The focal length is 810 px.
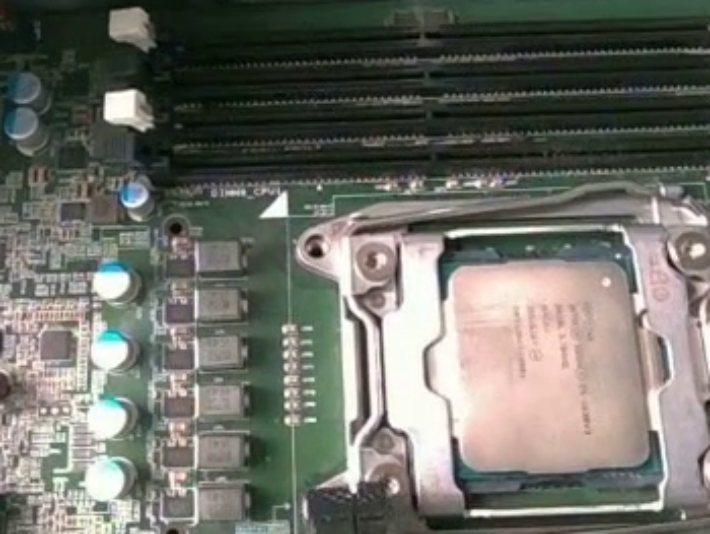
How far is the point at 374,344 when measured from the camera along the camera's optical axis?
0.570ft

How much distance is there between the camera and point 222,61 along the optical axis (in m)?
0.189

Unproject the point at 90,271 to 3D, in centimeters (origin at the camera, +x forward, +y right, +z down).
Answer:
(18.0, -6.0, 0.1)

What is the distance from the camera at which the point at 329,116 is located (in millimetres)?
187

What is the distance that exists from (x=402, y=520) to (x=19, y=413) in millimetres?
85

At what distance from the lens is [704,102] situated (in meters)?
0.191

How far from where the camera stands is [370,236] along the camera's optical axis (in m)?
0.179

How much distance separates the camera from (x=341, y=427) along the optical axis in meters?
0.175

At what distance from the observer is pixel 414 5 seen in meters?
0.197

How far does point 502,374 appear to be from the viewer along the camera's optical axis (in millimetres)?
171

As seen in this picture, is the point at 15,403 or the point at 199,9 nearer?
the point at 15,403

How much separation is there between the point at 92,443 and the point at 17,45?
0.322 feet

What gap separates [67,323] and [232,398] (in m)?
0.042

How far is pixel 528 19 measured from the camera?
19.7cm

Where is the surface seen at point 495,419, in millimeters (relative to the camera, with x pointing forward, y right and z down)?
(170, 29, 31)

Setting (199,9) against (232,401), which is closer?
(232,401)

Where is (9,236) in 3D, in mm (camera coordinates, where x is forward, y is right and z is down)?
(181, -80, -7)

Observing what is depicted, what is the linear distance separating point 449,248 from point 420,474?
0.049 meters

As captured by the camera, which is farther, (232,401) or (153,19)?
(153,19)

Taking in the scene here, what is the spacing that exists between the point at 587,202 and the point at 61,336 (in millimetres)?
121

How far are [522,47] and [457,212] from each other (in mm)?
46
